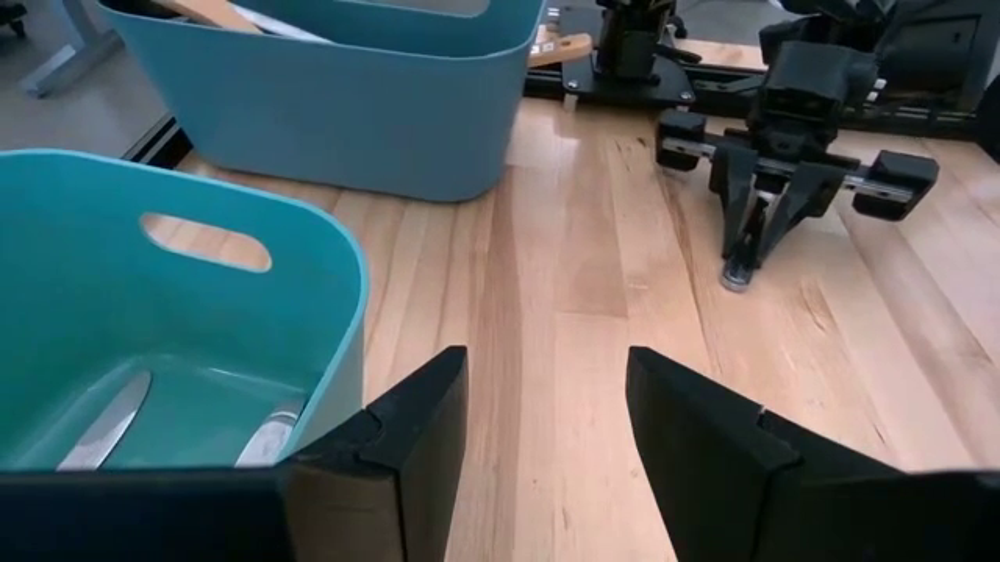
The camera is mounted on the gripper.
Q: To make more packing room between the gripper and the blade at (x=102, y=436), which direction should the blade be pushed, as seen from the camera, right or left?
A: left
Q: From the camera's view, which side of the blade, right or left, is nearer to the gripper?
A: right
